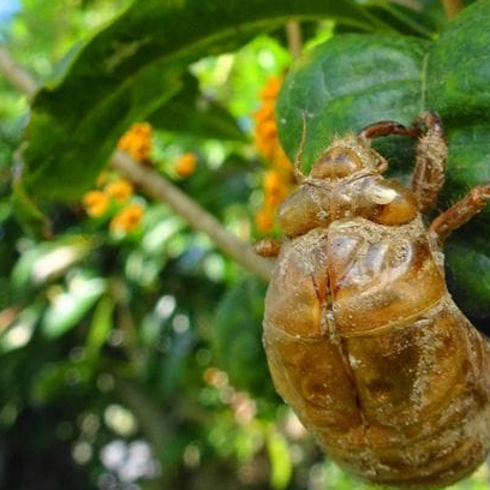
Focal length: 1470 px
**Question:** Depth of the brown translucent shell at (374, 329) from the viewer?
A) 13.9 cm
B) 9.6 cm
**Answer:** A) 13.9 cm

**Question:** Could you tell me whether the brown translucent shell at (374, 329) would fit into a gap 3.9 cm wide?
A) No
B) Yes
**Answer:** B) Yes

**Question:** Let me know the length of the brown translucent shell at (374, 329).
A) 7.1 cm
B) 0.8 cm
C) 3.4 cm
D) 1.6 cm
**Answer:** C) 3.4 cm

